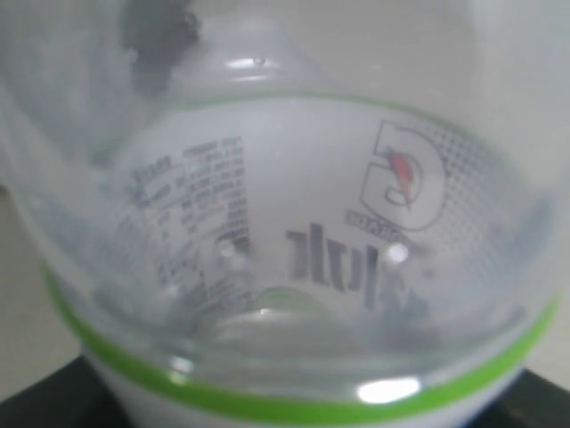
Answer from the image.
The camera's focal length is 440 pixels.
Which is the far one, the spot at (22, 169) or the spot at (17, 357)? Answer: The spot at (22, 169), it's more distant.
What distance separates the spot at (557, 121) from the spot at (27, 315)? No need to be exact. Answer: They're about 38 cm apart.
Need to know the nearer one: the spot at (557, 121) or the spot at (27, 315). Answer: Should be the spot at (27, 315).
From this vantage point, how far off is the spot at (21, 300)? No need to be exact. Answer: Maybe 21 cm.
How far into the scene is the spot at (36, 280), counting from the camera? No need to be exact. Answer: I'd say 22 cm.
